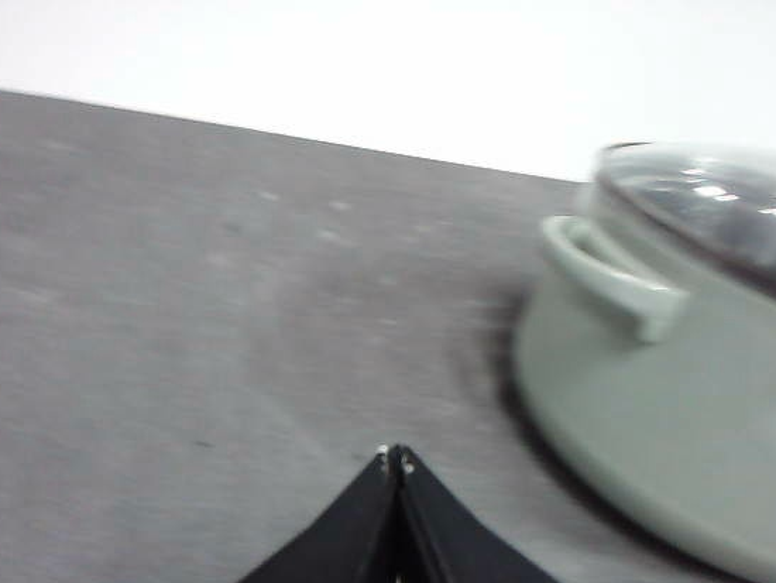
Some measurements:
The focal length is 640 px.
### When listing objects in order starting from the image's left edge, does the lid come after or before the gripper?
after

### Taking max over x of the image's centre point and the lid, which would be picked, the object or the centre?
the object

